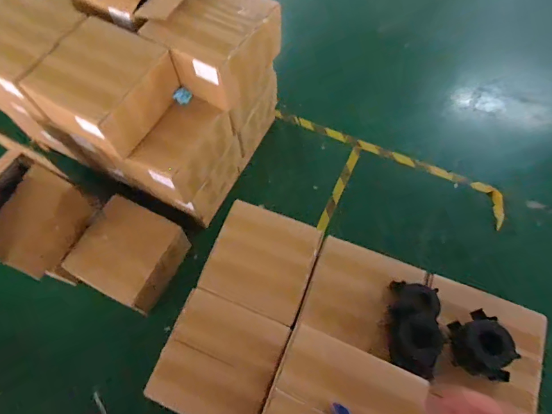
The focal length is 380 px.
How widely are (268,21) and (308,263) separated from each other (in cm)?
74.9

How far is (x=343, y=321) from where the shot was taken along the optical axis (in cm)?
110.2

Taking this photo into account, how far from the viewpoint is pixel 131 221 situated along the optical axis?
1.359 m

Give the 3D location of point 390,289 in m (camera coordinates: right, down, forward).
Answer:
(0.331, 0.240, 1.171)

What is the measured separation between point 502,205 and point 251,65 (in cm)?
121.0

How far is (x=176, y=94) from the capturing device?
120.4 cm

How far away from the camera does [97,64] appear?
1.059 meters

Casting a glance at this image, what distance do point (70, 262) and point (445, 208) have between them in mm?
1609

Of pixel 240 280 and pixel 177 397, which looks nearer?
pixel 177 397

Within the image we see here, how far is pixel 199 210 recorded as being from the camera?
4.467 feet

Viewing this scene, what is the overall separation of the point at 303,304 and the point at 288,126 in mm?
902

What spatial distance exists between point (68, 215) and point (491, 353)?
1337 mm

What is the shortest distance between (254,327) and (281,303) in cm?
12.5

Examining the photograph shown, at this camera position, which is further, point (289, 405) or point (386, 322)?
point (386, 322)

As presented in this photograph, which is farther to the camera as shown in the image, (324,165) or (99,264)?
(324,165)

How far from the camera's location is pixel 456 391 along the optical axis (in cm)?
102.6

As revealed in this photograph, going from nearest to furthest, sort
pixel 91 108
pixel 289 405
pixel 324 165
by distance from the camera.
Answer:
pixel 289 405 → pixel 91 108 → pixel 324 165

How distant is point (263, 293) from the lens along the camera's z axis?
3.997ft

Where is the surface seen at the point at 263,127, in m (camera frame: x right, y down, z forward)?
(-0.058, -0.356, 1.689)

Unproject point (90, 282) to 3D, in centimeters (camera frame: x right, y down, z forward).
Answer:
(-64.5, 26.0, 129.9)

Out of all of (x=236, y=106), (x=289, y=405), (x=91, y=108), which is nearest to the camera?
(x=289, y=405)

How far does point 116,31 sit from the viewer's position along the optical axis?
1105 millimetres

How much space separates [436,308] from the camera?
113.3 cm
